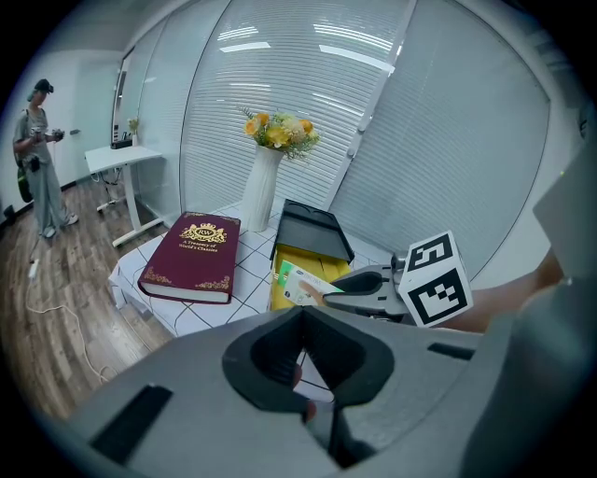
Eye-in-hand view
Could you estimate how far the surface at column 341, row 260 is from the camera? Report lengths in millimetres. It's roughly 384 mm from the lens.
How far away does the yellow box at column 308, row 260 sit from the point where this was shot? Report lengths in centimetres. The depth is 38.4 cm.
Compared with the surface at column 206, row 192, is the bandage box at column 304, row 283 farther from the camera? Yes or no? no
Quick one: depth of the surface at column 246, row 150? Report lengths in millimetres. I'd estimate 645 mm.
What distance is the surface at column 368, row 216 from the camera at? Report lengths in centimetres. It's 61.9 cm away.
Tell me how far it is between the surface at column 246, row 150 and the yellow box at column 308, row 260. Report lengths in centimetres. Straight line: 66.0 cm.
